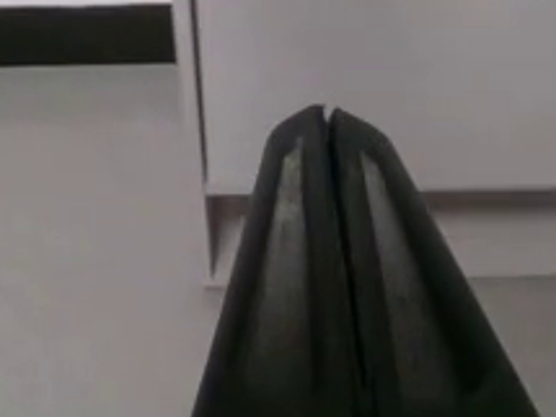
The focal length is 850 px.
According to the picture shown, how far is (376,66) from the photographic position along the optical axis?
51.1cm

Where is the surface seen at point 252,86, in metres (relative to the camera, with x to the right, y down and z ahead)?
(-0.018, -0.075, 0.515)

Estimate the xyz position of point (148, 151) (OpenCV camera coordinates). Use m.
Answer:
(-0.126, -0.054, 0.792)

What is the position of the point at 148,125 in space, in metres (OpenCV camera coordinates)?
(-0.128, -0.080, 0.807)

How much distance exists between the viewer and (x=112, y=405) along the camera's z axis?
2.193 ft

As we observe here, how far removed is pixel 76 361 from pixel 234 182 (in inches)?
8.74

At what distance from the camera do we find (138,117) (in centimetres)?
81.2

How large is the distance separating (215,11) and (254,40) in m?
0.031

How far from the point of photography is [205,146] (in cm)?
55.2

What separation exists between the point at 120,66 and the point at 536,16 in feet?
1.533

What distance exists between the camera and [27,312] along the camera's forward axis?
27.83 inches

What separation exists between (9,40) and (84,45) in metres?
0.074

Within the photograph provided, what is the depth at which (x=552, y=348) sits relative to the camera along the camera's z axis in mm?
710

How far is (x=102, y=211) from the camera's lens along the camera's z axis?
761 mm

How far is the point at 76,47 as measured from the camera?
0.832m

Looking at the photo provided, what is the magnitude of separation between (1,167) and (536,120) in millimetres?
487

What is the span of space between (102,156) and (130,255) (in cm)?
11.0

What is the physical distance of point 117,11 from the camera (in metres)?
0.806
